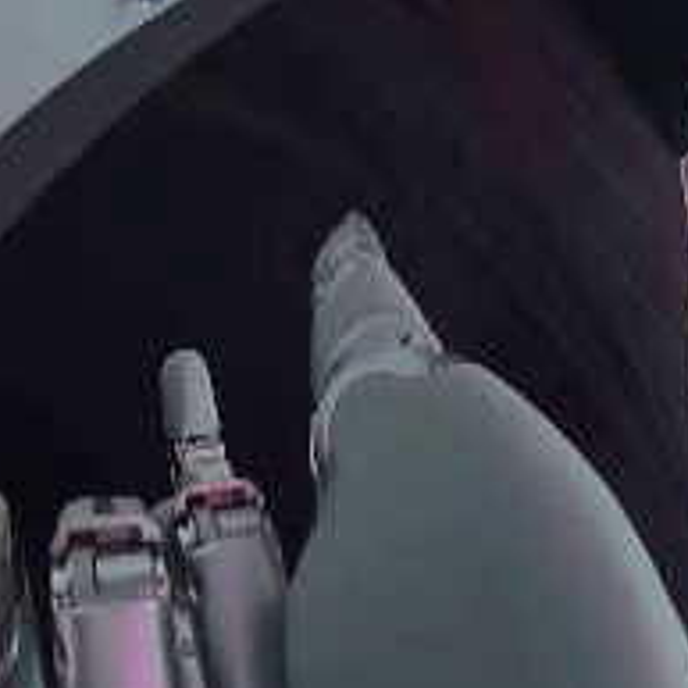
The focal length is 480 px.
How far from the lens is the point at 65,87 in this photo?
253 mm

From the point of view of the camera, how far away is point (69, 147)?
0.29m

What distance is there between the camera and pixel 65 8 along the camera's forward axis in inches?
8.21

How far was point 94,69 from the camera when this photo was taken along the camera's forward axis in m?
0.27

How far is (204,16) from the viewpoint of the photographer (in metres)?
0.38

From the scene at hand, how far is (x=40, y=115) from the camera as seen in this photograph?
24.5 centimetres
